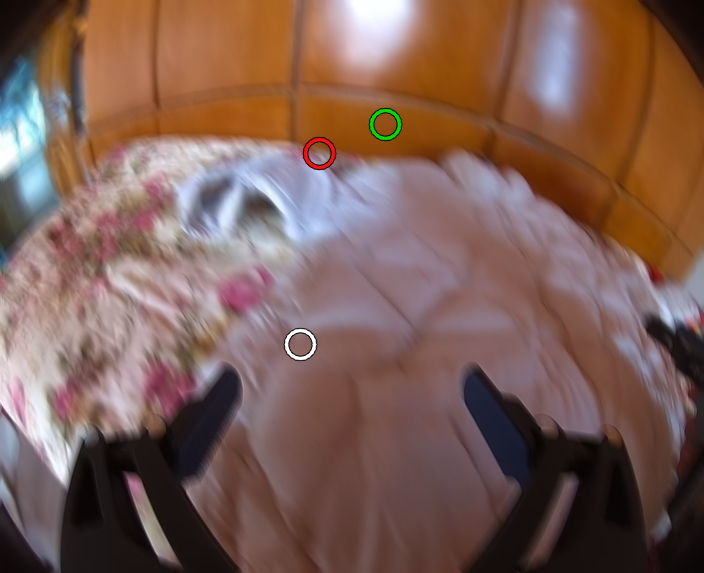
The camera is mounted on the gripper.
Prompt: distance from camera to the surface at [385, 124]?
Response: That's 45.2 cm.

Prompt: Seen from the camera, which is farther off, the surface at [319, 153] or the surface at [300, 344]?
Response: The surface at [319, 153], it's more distant.

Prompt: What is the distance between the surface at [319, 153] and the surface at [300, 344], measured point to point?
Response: 41.9 cm or so.

